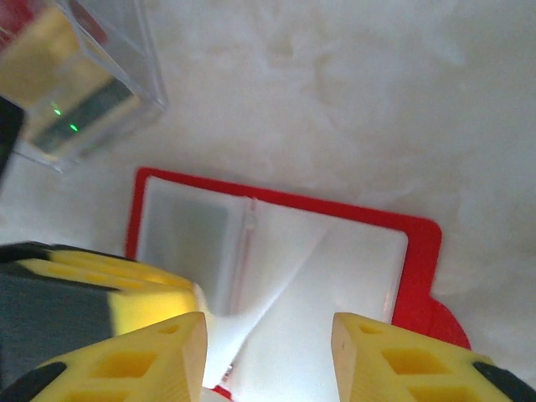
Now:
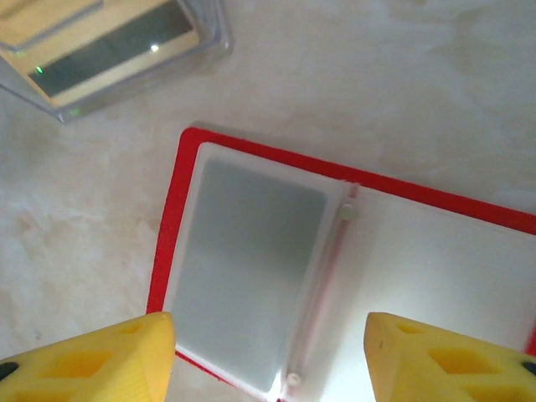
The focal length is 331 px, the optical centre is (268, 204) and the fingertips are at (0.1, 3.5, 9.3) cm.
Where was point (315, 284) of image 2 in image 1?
[232, 285]
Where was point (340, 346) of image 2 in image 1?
[253, 337]
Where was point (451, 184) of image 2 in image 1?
[325, 192]
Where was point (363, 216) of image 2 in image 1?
[260, 224]
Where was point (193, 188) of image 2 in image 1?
[143, 213]
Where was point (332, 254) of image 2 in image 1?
[243, 257]
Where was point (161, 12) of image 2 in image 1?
[111, 84]
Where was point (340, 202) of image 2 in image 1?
[244, 215]
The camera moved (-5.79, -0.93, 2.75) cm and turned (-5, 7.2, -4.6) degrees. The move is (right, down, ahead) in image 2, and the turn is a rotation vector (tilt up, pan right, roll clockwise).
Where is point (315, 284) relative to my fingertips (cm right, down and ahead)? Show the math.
Same point in image 1: (232, 285)
Lens distortion: small
With the camera's turn undone = (232, 285) rotated by (5, -7.2, 4.6) degrees = (185, 252)
Disparity in x = 185 - 315 = -130 px
Pixels from centre = 185 - 268 = -83 px
Depth = (focal length * move right - pixels from centre * move ahead) / disparity = (331 * (-5.79) - (-83) * 2.75) / (-130) = (-1916.49 - (-228.25)) / (-130) = -1688.24 / (-130) = 13.0 cm
Right of the camera = (x - centre x) * depth / focal length = (315 - 268) * 13.0 / 331 = 1.8 cm
Down from the camera = (y - centre y) * depth / focal length = (284 - 204) * 13.0 / 331 = 3.1 cm
Offset = (right, down, depth) - fingertips = (1.8, 3.1, 13.0) - (0.1, 3.5, 9.3) = (1.7, -0.4, 3.7) cm
If I closed now, would that point be between the fingertips? no
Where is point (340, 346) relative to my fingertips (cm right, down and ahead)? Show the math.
Same point in image 1: (253, 337)
Lens distortion: small
With the camera's turn undone = (253, 337) rotated by (5, -7.2, 4.6) degrees = (203, 303)
Disparity in x = 203 - 340 = -137 px
Pixels from centre = 203 - 268 = -65 px
Depth = (focal length * move right - pixels from centre * move ahead) / disparity = (331 * (-5.79) - (-65) * 2.75) / (-137) = (-1916.49 - (-178.75)) / (-137) = -1737.74 / (-137) = 12.7 cm
Right of the camera = (x - centre x) * depth / focal length = (340 - 268) * 12.7 / 331 = 2.8 cm
Down from the camera = (y - centre y) * depth / focal length = (346 - 204) * 12.7 / 331 = 5.4 cm
Offset = (right, down, depth) - fingertips = (2.8, 5.4, 12.7) - (0.1, 3.5, 9.3) = (2.7, 1.9, 3.4) cm
If I closed now, would that point be between the fingertips? no
